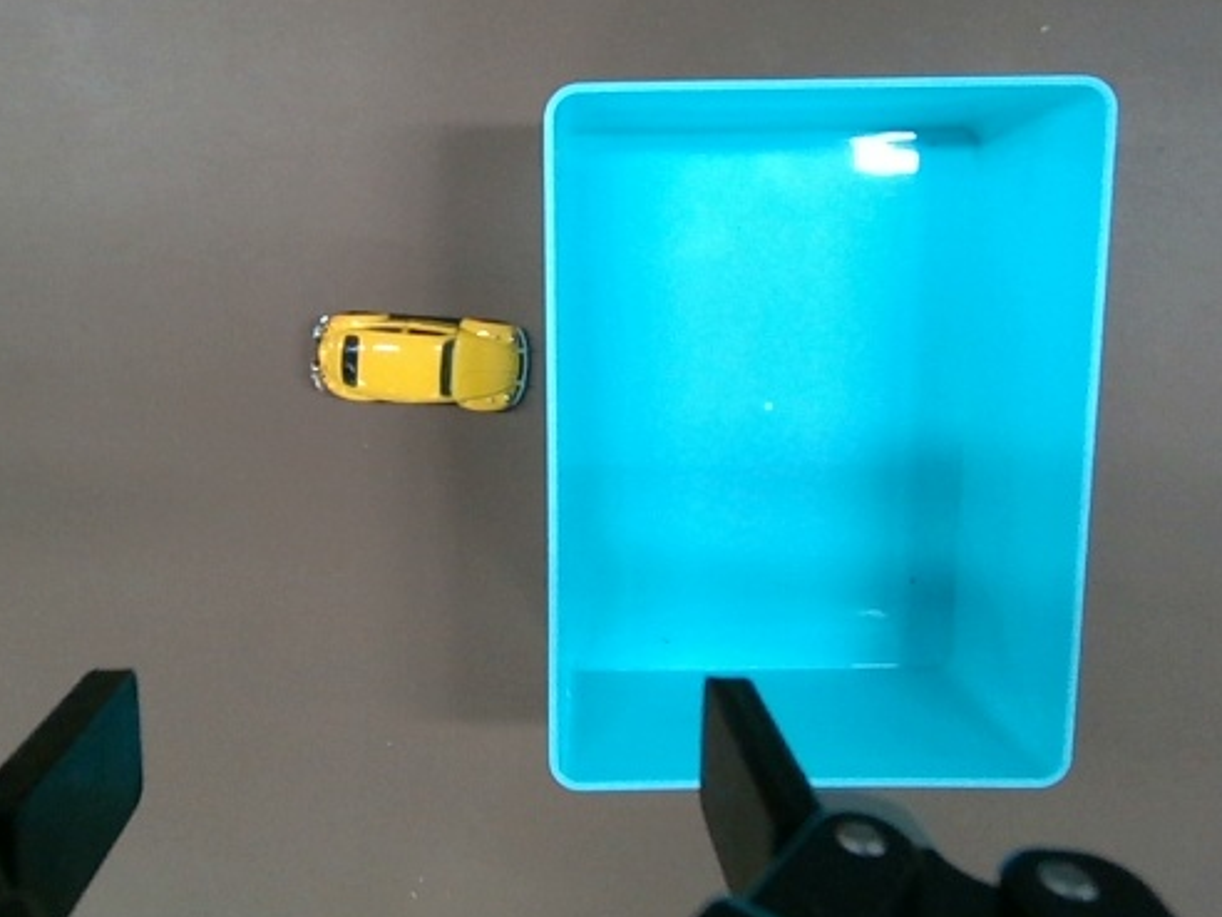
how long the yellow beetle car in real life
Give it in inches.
4.4 inches
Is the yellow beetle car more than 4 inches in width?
No
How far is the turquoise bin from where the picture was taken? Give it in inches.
20.2 inches
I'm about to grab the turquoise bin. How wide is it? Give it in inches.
10.1 inches
